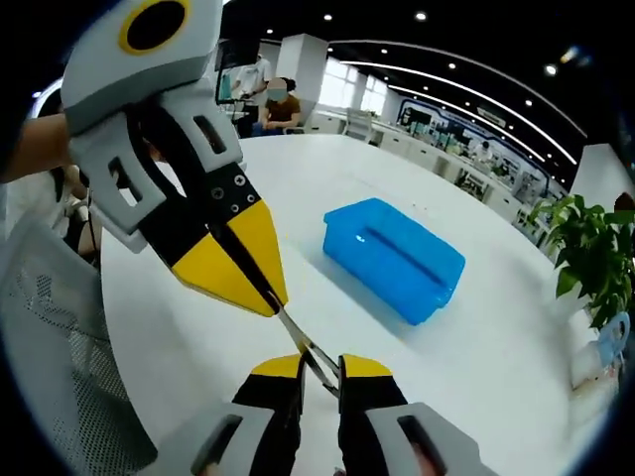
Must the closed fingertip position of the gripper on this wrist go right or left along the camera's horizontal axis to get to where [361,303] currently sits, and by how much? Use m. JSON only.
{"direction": "right", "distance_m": 0.041}

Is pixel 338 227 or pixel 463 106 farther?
pixel 463 106

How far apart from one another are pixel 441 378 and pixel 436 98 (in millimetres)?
6303

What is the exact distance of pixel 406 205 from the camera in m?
0.45

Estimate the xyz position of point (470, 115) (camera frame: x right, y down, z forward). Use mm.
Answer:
(3833, -3491, 3436)

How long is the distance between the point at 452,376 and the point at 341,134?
3.24m

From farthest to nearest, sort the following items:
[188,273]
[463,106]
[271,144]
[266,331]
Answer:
[463,106]
[271,144]
[266,331]
[188,273]

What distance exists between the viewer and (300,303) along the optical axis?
0.21m

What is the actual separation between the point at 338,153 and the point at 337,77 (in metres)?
5.05

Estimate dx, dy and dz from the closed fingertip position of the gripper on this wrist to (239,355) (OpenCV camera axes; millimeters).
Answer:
(-73, 26, 28)

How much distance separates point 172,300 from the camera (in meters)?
0.17

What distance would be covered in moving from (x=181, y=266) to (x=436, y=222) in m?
0.48

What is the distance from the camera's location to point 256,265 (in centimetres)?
8.7

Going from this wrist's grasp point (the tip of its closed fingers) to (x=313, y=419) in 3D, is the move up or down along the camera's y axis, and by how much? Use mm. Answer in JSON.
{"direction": "down", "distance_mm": 68}

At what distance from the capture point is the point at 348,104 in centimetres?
456.8

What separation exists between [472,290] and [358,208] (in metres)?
0.23

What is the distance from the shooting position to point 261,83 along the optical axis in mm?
1740

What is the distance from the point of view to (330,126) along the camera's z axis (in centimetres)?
284.8

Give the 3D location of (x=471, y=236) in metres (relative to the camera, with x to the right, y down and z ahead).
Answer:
(0.370, -0.039, 0.416)

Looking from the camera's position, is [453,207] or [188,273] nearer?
[188,273]

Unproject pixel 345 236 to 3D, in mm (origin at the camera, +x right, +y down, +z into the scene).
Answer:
(28, -17, 230)

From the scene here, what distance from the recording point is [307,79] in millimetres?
2890

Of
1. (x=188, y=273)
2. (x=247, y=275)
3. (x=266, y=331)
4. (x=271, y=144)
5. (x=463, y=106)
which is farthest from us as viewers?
(x=463, y=106)

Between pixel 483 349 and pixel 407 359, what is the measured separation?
127 millimetres

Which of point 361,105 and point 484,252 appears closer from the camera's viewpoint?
point 484,252

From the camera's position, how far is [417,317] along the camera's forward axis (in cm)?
19.7

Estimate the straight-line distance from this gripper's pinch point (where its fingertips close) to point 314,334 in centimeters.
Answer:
6.1
